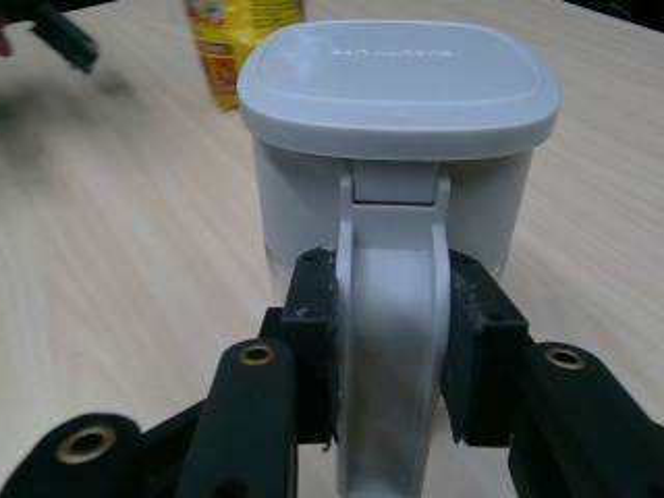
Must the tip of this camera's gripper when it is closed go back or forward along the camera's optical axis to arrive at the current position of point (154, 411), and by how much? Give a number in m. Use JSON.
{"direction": "forward", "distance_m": 0.060}

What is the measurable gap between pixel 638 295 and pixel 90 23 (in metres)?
0.496

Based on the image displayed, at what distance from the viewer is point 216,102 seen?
0.315 metres

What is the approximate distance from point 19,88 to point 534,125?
39.7cm

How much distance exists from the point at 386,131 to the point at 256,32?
0.238 m

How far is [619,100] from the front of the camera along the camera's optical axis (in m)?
0.331

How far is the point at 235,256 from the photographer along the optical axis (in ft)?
0.738

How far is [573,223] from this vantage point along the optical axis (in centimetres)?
24.2

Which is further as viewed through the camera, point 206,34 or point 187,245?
point 206,34

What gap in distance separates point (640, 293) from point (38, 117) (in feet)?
1.260

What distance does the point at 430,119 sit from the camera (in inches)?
3.01

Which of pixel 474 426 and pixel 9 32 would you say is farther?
pixel 9 32

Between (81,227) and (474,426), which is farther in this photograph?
(81,227)

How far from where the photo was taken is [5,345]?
19.3 cm

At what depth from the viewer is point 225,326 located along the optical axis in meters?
0.198

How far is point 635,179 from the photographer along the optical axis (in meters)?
0.266

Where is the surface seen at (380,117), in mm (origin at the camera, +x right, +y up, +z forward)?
(8, 23, 77)

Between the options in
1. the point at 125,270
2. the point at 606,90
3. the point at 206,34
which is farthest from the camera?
the point at 606,90

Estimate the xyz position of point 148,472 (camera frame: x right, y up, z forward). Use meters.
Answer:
(-0.025, -0.030, 0.061)

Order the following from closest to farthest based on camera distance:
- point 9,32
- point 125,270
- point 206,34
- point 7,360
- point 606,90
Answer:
point 7,360 → point 125,270 → point 206,34 → point 606,90 → point 9,32

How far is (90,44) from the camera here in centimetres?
31.1

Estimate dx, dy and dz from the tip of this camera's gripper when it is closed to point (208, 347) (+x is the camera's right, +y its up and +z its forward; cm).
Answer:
(-6.3, -3.5, 7.9)

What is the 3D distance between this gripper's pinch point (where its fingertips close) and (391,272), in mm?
25

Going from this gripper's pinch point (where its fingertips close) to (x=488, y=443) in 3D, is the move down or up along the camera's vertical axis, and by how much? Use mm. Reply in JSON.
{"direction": "down", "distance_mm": 26}

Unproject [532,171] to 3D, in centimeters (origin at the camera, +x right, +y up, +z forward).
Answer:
(12.2, 4.8, 27.3)

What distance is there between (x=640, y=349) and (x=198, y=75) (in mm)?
340

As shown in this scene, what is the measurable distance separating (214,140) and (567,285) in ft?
0.733
